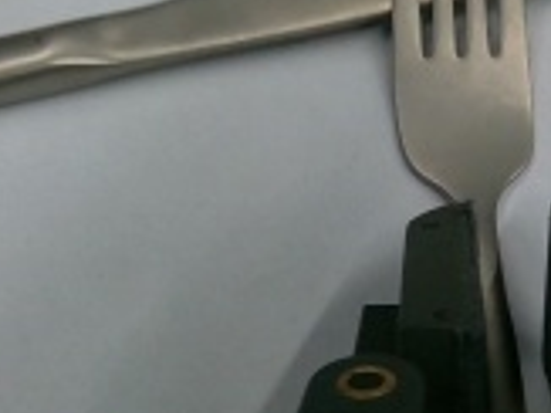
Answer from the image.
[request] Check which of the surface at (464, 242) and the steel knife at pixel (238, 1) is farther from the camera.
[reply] the steel knife at pixel (238, 1)
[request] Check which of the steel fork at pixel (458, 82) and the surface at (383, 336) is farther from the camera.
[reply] the steel fork at pixel (458, 82)
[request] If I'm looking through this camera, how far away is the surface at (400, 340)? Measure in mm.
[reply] 74 mm
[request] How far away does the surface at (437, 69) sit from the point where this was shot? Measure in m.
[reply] 0.123 m
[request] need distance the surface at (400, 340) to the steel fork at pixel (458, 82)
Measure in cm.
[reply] 6.2 cm
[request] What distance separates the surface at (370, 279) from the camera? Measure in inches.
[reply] 4.5 in
